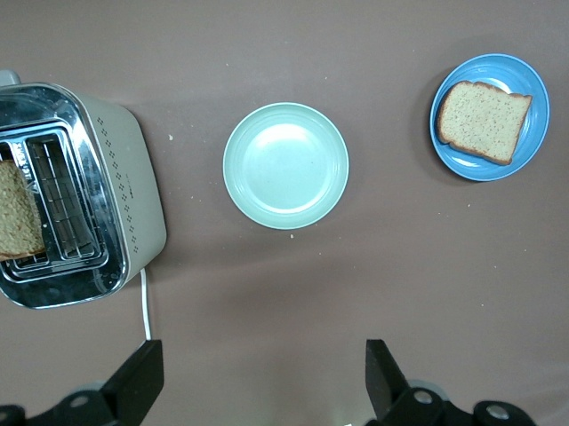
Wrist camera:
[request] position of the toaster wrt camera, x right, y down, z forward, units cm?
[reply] (-19.7, -1.5, 42.7)
